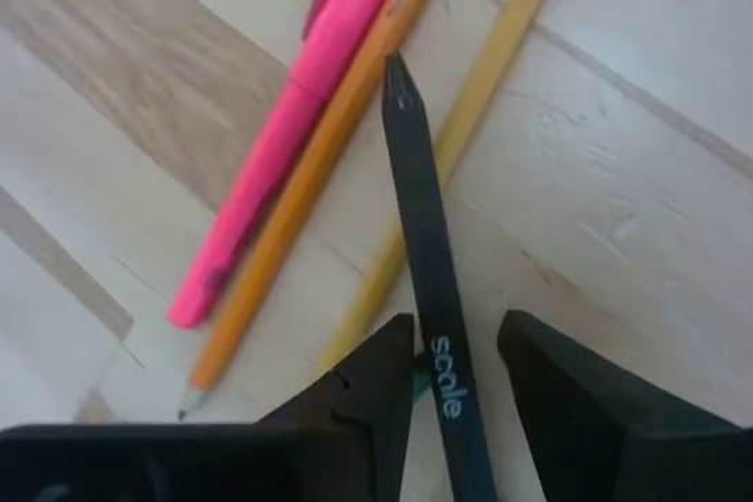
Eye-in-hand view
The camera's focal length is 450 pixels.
Quick one: is the orange pencil at (269, 248) leftward of the tool tip? Reply YES or NO.
Answer:
YES
Before grasping, in my camera's picture, do I need to go up or down to point straight at the yellow pencil at (505, 34)?
Answer:
Up
TCP to the pink marker at (318, 67), side/vertical/depth components in centimetres? Roughly is fine.
Answer:
3 centimetres to the left, then 6 centimetres up, then 1 centimetre forward
In the tool frame, what's the up-or-down component of the offset to the orange pencil at (269, 248) from the tool axis in centimetres? Roughly is fine.
Answer:
2 centimetres up
